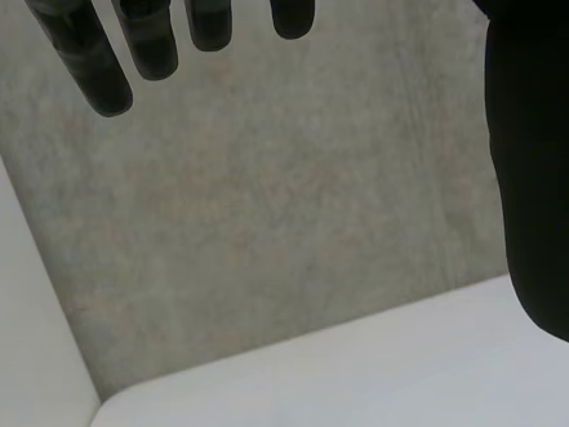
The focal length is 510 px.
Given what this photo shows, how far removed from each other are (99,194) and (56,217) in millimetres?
70

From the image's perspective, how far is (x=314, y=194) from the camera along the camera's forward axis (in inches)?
28.72

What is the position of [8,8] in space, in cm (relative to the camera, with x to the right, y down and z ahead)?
(-35.0, -26.0, 66.6)

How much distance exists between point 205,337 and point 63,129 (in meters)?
0.353

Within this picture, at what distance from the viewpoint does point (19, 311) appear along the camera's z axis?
2.062 ft

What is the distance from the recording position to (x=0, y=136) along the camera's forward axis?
2.280 feet

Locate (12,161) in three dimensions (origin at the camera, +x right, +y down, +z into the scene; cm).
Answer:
(-36.6, -6.9, 70.1)

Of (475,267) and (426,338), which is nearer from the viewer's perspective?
(426,338)

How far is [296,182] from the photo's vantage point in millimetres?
725

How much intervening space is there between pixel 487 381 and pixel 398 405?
0.325ft

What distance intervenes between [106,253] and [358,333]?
0.376 m

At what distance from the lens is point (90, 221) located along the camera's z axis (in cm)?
72.1

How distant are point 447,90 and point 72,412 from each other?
67.1cm

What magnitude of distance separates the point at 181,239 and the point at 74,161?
0.177 m

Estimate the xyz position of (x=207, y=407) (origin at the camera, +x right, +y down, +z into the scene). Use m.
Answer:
(-0.098, 0.247, 0.641)

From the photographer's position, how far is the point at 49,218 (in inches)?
28.25

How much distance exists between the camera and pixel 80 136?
0.699 meters

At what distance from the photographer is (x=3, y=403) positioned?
1.772 ft

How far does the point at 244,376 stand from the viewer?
69.2 centimetres
